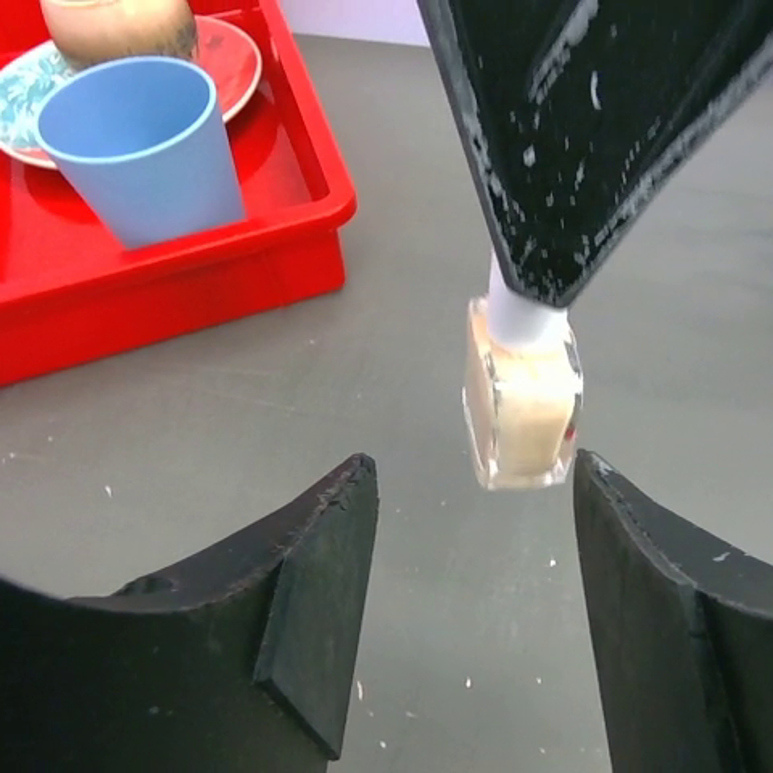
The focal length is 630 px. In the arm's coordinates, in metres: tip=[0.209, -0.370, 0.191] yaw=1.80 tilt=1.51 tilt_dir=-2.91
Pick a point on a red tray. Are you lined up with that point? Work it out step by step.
Red tray: at (47, 297)
Going straight down, the gripper lands at: (472, 468)
Error right in the image ≈ -0.223 m
Error up in the image ≈ 0.151 m
Image right, in the arm's axes = (cos(yaw), sin(yaw)) = (cos(1.80), sin(1.80)) = (-0.227, 0.974)
Image up, in the arm's axes = (-sin(yaw), cos(yaw)) = (-0.974, -0.227)
Move = error right × image right + error up × image up = -0.223 × (-0.227, 0.974) + 0.151 × (-0.974, -0.227) = (-0.096, -0.251) m
Target = tip + move = (0.209, -0.370) + (-0.096, -0.251) = (0.113, -0.621) m
Length of the move = √((-0.096)² + (-0.251)²) = 0.269 m
Lined up (within 0.02 m)? 0.269 ≥ 0.02, so no
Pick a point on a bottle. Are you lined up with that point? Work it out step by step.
Bottle: at (522, 379)
Going straight down, the gripper lands at: (472, 468)
Error right in the image ≈ 0.011 m
Error up in the image ≈ 0.000 m
Image right, in the arm's axes = (cos(yaw), sin(yaw)) = (cos(1.80), sin(1.80)) = (-0.227, 0.974)
Image up, in the arm's axes = (-sin(yaw), cos(yaw)) = (-0.974, -0.227)
Move = error right × image right + error up × image up = 0.011 × (-0.227, 0.974) + 0.000 × (-0.974, -0.227) = (-0.002, 0.011) m
Target = tip + move = (0.209, -0.370) + (-0.002, 0.011) = (0.207, -0.359) m
Length of the move = √((-0.002)² + 0.011²) = 0.011 m
Lined up (within 0.02 m)? 0.011 < 0.02, so yes
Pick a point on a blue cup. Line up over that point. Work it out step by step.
Blue cup: at (132, 132)
Going straight down, the gripper lands at: (472, 468)
Error right in the image ≈ -0.195 m
Error up in the image ≈ 0.248 m
Image right, in the arm's axes = (cos(yaw), sin(yaw)) = (cos(1.80), sin(1.80)) = (-0.227, 0.974)
Image up, in the arm's axes = (-sin(yaw), cos(yaw)) = (-0.974, -0.227)
Move = error right × image right + error up × image up = -0.195 × (-0.227, 0.974) + 0.248 × (-0.974, -0.227) = (-0.197, -0.246) m
Target = tip + move = (0.209, -0.370) + (-0.197, -0.246) = (0.012, -0.616) m
Length of the move = √((-0.197)² + (-0.246)²) = 0.315 m
Lined up already (within 0.02 m)? 0.315 ≥ 0.02, so no
